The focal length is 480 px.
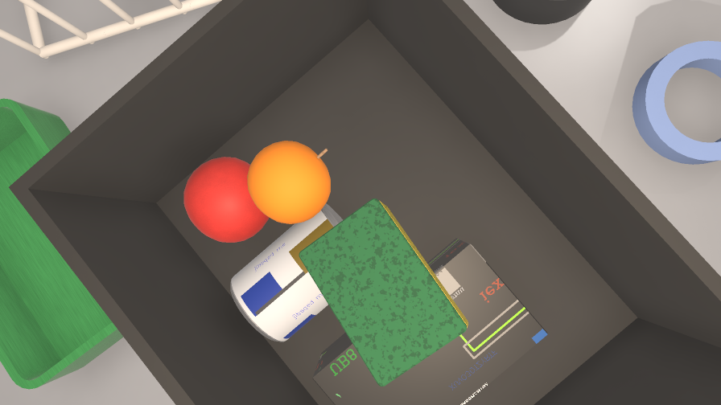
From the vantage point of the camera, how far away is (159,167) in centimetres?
41.9

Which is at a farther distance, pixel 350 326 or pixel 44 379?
pixel 44 379

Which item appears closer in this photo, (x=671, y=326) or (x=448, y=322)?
(x=448, y=322)

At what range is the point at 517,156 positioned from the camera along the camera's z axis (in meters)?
0.392

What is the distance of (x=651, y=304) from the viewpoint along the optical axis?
379 millimetres

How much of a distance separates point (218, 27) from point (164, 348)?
0.700 feet

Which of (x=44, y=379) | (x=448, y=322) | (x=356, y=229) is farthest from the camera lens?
(x=44, y=379)

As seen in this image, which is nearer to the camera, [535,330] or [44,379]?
[535,330]

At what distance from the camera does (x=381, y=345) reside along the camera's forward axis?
0.327 meters

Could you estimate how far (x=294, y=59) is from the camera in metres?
0.431

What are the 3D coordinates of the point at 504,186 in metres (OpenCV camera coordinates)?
(0.137, -0.016, 0.453)

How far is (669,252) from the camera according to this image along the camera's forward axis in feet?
0.936

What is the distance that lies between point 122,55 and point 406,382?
1.394 feet

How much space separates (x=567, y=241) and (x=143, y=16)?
18.54 inches

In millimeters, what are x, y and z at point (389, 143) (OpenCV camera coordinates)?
(29, -58, 463)

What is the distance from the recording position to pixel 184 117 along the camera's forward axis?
0.378m

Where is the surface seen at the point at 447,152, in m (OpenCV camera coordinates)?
(0.084, -0.048, 0.459)

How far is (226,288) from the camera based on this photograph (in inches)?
18.40

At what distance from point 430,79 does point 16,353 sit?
0.456 meters

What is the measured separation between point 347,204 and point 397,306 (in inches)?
6.18

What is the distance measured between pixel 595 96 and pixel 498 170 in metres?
0.116

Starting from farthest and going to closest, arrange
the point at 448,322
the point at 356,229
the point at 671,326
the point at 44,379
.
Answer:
the point at 44,379 → the point at 671,326 → the point at 356,229 → the point at 448,322

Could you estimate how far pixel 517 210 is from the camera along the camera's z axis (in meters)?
0.451
